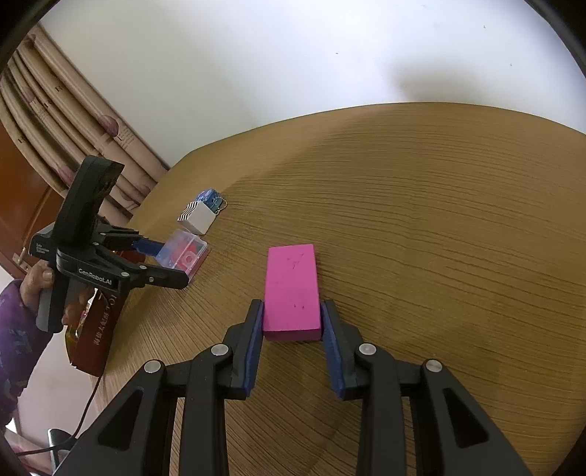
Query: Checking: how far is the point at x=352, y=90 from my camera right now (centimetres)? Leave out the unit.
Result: 28.2
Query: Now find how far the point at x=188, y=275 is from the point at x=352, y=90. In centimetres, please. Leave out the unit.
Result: 33.2
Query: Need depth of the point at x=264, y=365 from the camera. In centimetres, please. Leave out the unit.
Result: 12.2
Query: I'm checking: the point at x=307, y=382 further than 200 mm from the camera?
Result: No.
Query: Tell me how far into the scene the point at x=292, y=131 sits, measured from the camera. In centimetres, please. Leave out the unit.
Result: 32.6
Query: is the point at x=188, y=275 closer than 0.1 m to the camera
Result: No.
